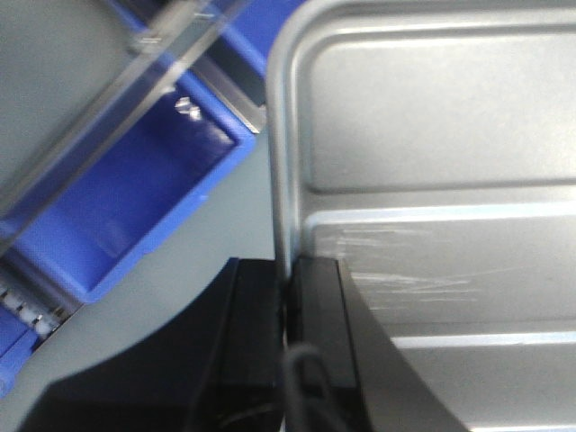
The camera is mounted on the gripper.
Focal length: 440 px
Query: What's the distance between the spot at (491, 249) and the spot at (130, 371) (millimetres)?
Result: The distance of the spot at (491, 249) from the spot at (130, 371) is about 110 mm.
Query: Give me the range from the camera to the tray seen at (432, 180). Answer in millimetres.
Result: Judging by eye, the tray seen at (432, 180) is 116 mm from the camera.
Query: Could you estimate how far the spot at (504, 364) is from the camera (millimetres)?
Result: The camera sees the spot at (504, 364) at a depth of 142 mm.
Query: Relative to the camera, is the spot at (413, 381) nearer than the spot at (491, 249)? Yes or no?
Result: yes
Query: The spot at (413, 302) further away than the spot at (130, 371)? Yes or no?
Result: yes
